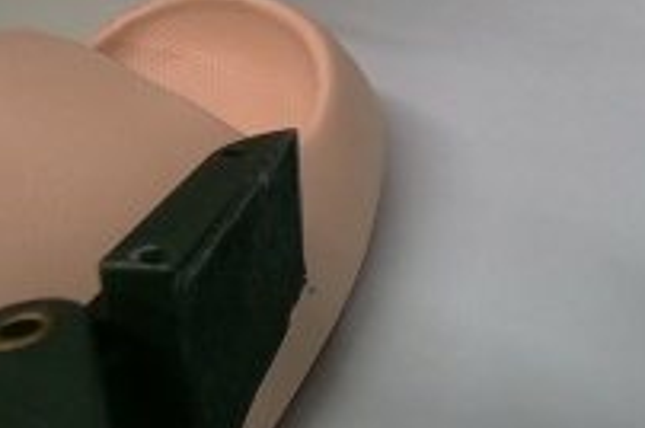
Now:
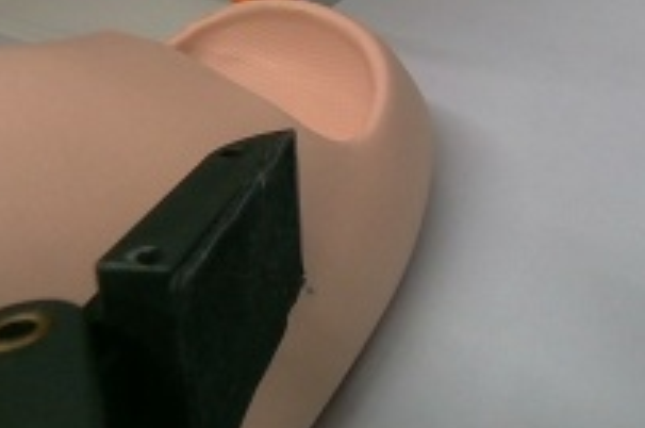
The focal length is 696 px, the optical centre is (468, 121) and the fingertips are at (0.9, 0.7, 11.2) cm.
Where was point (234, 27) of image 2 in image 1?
[166, 19]
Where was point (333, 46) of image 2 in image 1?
[274, 37]
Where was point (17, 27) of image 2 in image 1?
out of view
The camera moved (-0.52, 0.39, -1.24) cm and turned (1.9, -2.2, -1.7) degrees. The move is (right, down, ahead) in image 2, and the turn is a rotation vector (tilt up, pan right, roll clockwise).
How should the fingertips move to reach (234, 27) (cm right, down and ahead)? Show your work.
Same point in image 1: (166, 19)
Lens distortion: small
Without the rotation = (166, 19) rotated by (-1.9, 2.2, 1.7) degrees = (201, 36)
Shift in x = 201 − 234 = -33 px
Pixels from centre = 201 − 468 = -267 px
Depth = (focal length × move right − pixels from centre × move ahead) ÷ shift = (696 × (-0.52) − (-267) × (-1.24)) ÷ (-33) = (-361.92 − 331.08) ÷ (-33) = -693 ÷ (-33) = 21.0 cm
Right of the camera = (x − centre x) × depth ÷ focal length = (234 − 468) × 21.0 ÷ 696 = -7.1 cm
Down from the camera = (y − centre y) × depth ÷ focal length = (27 − 121) × 21.0 ÷ 696 = -2.8 cm
Offset = (right, down, depth) − fingertips = (-7.1, -2.8, 21.0) − (0.9, 0.7, 11.2) = (-8.0, -3.5, 9.8) cm
Would the fingertips close on that exact spot? no
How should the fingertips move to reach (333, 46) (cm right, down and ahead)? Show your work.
Same point in image 1: (274, 37)
Lens distortion: small
Without the rotation = (274, 37) rotated by (-1.9, 2.2, 1.7) degrees = (305, 56)
Shift in x = 305 − 333 = -28 px
Pixels from centre = 305 − 468 = -163 px
Depth = (focal length × move right − pixels from centre × move ahead) ÷ shift = (696 × (-0.52) − (-163) × (-1.24)) ÷ (-28) = (-361.92 − 202.12) ÷ (-28) = -564.04 ÷ (-28) = 20.1 cm
Right of the camera = (x − centre x) × depth ÷ focal length = (333 − 468) × 20.1 ÷ 696 = -3.9 cm
Down from the camera = (y − centre y) × depth ÷ focal length = (46 − 121) × 20.1 ÷ 696 = -2.2 cm
Offset = (right, down, depth) − fingertips = (-3.9, -2.2, 20.1) − (0.9, 0.7, 11.2) = (-4.8, -2.9, 8.9) cm
Would the fingertips close on that exact spot? no
